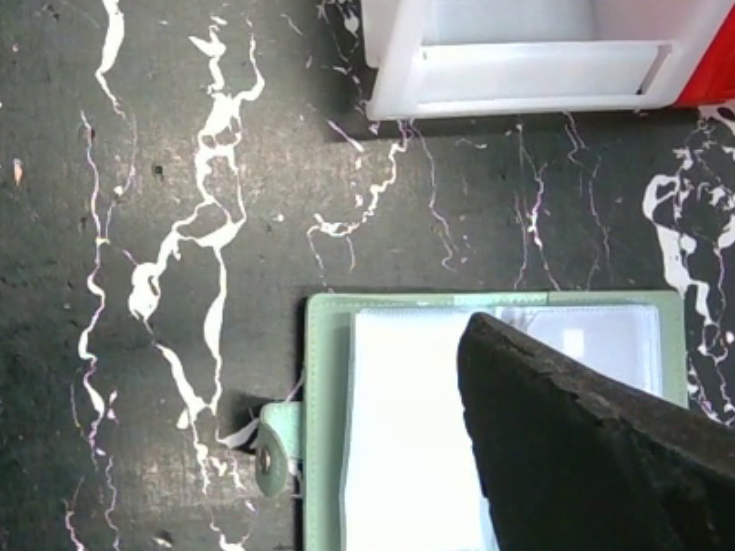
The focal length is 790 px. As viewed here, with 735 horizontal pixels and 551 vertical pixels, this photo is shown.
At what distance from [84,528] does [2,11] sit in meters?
0.19

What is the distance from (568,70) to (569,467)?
21.2 cm

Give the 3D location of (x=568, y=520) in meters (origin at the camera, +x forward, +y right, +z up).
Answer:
(0.108, 0.025, -0.031)

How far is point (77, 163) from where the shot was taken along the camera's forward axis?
273 millimetres

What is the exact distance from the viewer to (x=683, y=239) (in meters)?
0.35

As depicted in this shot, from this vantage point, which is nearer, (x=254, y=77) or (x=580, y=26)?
(x=254, y=77)

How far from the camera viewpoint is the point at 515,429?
0.13 m

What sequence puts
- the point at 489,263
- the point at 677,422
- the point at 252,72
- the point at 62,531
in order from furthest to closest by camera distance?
the point at 489,263 → the point at 252,72 → the point at 62,531 → the point at 677,422

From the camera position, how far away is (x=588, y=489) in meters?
0.10

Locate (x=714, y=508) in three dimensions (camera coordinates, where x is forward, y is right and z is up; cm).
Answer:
(7.7, 3.0, -2.1)

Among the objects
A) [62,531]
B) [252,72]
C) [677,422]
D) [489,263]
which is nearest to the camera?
[677,422]

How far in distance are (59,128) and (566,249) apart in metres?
0.21

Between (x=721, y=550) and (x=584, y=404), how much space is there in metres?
0.03

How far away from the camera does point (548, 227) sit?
0.33 metres

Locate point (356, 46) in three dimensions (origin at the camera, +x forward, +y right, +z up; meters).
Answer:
(0.308, -0.005, 0.090)

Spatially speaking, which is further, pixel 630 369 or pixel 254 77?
pixel 630 369

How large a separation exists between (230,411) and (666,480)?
0.22 metres

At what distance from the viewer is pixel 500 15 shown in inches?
12.82

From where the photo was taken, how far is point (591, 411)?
10.2 centimetres

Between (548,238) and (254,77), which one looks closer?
(254,77)

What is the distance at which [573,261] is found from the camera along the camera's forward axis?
13.30 inches

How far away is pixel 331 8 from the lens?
305 mm

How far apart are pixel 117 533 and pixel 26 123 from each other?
15.2cm
